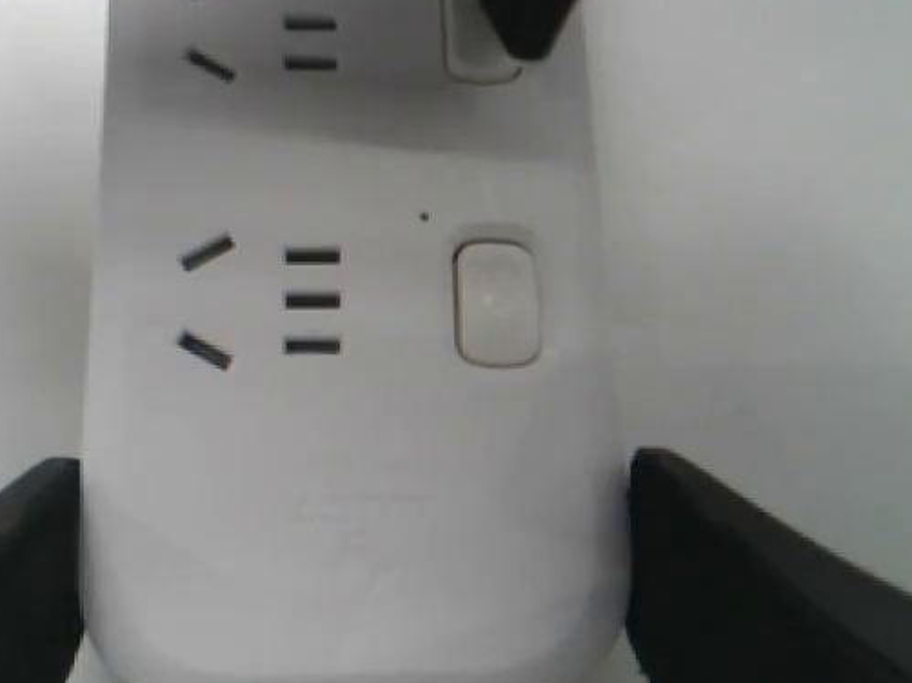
sideways offset of the switch at <498, 293> from fingertips (mm):
right 17
